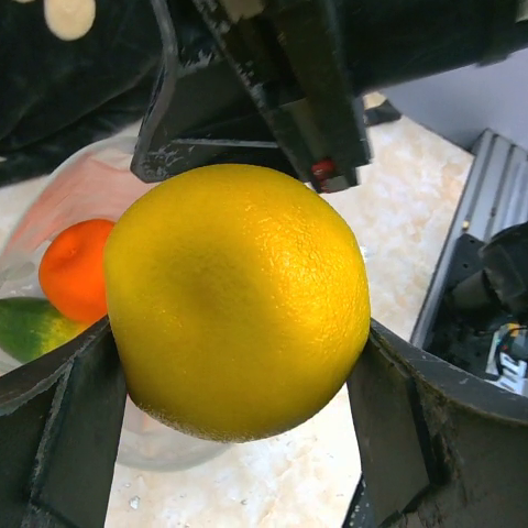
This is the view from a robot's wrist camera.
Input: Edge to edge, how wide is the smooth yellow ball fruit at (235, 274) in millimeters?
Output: ~64 mm
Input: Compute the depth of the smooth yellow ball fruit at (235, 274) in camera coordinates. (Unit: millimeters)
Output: ~96 mm
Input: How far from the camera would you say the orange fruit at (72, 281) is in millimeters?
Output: ~290 mm
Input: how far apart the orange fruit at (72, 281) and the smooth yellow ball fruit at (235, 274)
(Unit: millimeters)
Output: ~224 mm
